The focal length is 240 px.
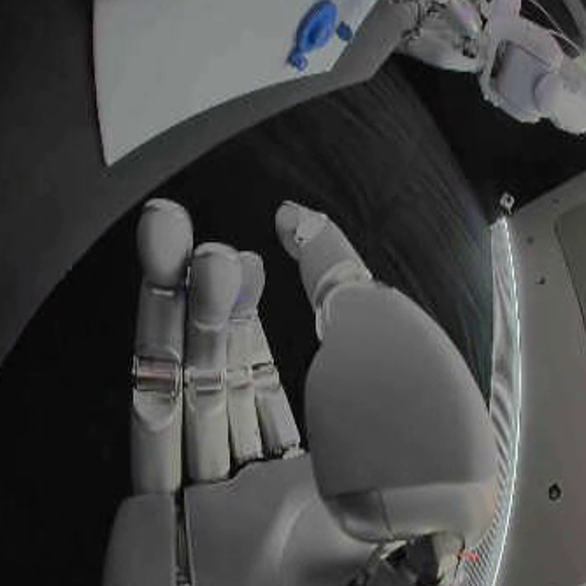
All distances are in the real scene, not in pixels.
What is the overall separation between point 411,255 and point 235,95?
43.87 inches

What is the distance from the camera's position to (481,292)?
1518 mm

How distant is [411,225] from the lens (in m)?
1.206

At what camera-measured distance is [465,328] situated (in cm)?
121.9

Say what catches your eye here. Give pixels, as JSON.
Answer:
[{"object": "open palm", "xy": [267, 497]}]

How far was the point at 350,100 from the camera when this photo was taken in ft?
4.247

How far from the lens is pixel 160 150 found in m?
0.205

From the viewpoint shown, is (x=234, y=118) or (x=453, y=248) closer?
(x=234, y=118)

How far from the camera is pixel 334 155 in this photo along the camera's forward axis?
104.3 centimetres

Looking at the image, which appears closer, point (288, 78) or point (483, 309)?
point (288, 78)

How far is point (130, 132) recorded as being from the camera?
147mm

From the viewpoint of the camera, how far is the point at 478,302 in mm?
1427

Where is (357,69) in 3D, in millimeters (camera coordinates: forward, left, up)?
(474, -148, 438)

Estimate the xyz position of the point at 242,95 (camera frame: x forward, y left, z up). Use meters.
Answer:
(0.255, 0.062, 0.195)

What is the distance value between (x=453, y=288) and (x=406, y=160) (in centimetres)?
75.4

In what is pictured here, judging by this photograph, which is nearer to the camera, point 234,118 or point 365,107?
point 234,118

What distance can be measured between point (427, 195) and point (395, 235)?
62.4 centimetres

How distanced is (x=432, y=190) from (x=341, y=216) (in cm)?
107.1
